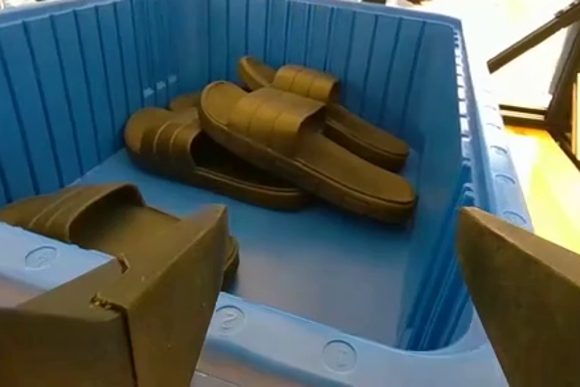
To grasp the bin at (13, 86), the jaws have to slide left.
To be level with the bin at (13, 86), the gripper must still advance 25.4 cm.
